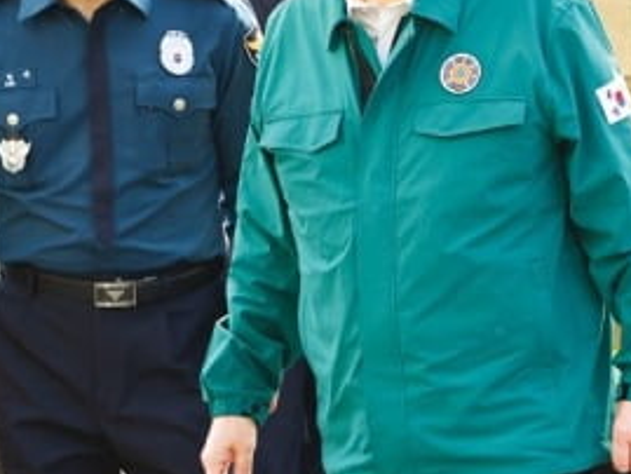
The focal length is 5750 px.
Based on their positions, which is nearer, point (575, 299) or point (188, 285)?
point (575, 299)

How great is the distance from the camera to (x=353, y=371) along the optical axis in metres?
10.2

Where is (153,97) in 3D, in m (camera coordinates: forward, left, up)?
(12.41, 0.35, 0.30)

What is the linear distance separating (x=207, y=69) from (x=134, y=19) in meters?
0.19

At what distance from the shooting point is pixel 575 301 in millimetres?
10285

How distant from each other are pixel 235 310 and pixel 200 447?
1.65 meters

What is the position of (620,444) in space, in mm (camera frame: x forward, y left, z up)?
(10028, -532, -362)

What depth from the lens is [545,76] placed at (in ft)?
33.4

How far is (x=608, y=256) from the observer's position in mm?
10215

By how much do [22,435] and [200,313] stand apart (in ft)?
1.54

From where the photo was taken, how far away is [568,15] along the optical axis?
10284 mm

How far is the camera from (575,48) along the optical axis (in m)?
10.3

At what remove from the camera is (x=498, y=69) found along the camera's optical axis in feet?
33.3

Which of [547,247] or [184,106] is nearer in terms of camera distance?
[547,247]

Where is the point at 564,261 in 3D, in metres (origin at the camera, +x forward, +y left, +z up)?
(10.27, -0.44, -0.04)

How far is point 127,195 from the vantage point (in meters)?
12.4

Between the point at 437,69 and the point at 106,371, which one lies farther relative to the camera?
the point at 106,371

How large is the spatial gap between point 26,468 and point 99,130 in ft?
2.44

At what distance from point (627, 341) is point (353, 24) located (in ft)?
2.59

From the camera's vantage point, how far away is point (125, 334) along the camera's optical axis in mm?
12305

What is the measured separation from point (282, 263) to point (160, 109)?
69.1 inches
